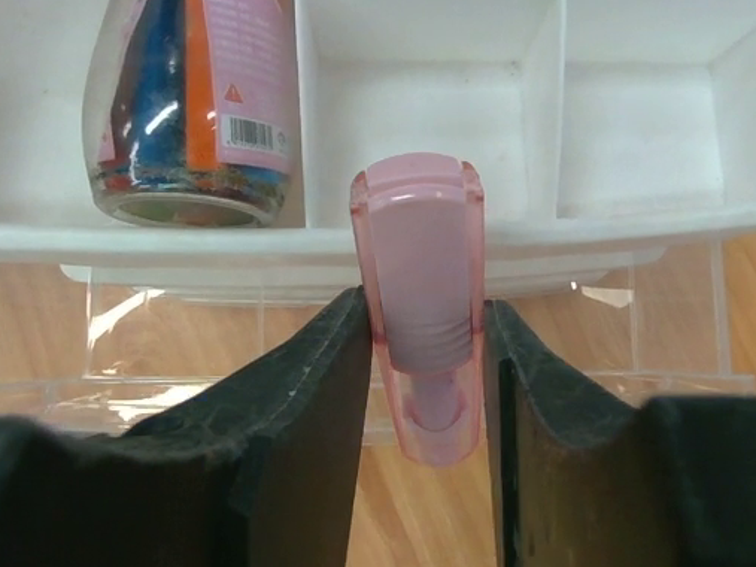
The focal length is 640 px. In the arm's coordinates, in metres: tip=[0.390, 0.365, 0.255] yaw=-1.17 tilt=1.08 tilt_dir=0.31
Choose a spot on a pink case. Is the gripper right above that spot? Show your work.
Pink case: pixel (416, 190)
Going straight down, the gripper lands at: (425, 307)
Error right in the image ≈ -0.006 m
Error up in the image ≈ 0.020 m
Image right, in the arm's axes = (cos(yaw), sin(yaw)) = (cos(-1.17), sin(-1.17)) = (0.390, -0.921)
Image up, in the arm's axes = (-sin(yaw), cos(yaw)) = (0.921, 0.390)
Move = error right × image right + error up × image up = -0.006 × (0.390, -0.921) + 0.020 × (0.921, 0.390) = (0.016, 0.013) m
Goal = tip + move = (0.390, 0.365) + (0.016, 0.013) = (0.406, 0.378) m
Distance to move = √(0.016² + 0.013²) = 0.021 m
Lined up (within 0.02 m)? 0.021 ≥ 0.02, so no
